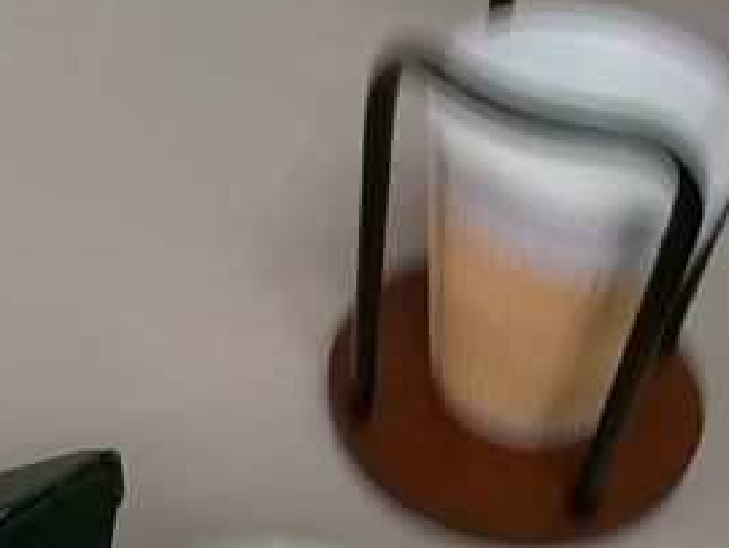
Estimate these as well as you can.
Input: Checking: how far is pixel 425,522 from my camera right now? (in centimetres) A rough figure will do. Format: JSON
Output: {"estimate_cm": 28}
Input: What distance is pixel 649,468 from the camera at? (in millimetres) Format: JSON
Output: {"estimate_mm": 286}
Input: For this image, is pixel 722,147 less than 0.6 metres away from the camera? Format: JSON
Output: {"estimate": true}
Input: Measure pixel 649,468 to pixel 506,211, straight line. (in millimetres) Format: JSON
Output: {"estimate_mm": 94}
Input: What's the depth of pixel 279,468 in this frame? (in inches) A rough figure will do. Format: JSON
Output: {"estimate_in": 11}
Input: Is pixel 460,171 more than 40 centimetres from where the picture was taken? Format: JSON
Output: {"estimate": false}
